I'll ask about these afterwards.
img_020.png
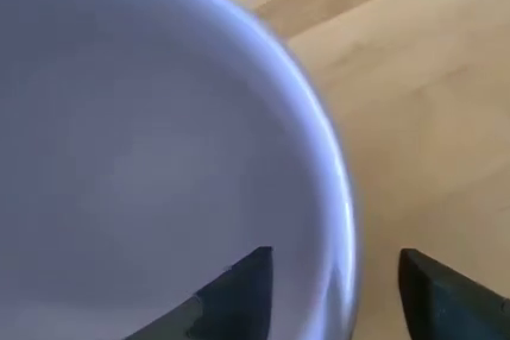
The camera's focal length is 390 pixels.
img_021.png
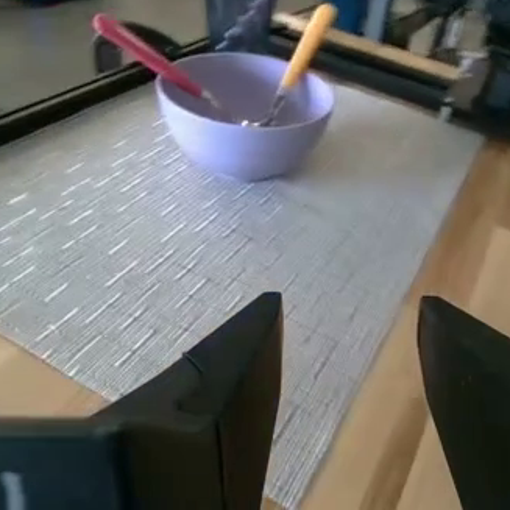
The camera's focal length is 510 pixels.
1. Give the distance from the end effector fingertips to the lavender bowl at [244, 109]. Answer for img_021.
421 millimeters
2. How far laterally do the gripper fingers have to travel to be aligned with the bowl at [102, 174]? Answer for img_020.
left: 85 millimeters
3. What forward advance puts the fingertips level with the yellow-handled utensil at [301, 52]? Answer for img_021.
406 millimeters
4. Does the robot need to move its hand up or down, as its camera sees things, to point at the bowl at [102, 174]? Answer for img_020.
up
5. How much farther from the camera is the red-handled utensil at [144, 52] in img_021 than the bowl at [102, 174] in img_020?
264 millimeters
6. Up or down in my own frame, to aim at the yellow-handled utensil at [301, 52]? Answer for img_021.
up
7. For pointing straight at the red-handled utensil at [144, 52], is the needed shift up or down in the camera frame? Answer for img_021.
up
